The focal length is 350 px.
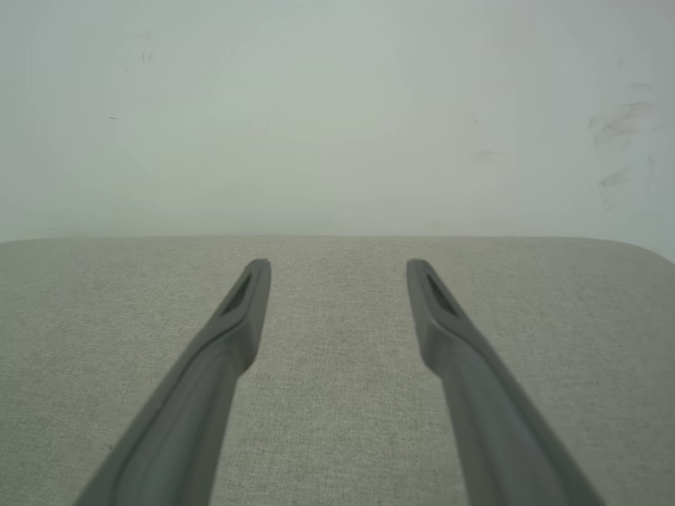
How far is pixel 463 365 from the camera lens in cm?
7.2

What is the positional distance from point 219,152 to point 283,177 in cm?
12.0

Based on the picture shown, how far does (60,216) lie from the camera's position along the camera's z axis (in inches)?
28.79

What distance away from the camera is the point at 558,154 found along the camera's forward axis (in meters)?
0.54

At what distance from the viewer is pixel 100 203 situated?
69.8cm

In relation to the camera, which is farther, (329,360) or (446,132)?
(446,132)

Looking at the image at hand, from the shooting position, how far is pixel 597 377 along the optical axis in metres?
0.26

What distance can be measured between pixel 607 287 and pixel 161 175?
2.322 ft

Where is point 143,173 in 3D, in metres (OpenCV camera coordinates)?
(-0.372, -0.152, 0.647)

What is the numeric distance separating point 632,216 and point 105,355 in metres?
0.78

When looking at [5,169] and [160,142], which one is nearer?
[160,142]

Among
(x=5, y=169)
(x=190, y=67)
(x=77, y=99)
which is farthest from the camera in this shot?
(x=5, y=169)

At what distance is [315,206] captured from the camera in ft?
2.09

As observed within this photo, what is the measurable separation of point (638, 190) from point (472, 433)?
686 mm

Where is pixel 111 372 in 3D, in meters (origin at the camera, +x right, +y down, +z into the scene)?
(-0.196, 0.104, 0.291)

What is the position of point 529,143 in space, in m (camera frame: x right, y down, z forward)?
(0.302, -0.174, 0.533)

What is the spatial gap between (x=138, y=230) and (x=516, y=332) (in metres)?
0.72

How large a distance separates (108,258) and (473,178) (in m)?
0.57

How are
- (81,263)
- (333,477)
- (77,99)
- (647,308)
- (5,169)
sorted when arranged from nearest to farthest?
(333,477)
(647,308)
(81,263)
(77,99)
(5,169)

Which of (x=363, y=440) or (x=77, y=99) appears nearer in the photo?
(x=363, y=440)

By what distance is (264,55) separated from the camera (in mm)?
516

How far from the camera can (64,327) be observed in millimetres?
345

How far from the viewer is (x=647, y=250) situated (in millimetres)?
432
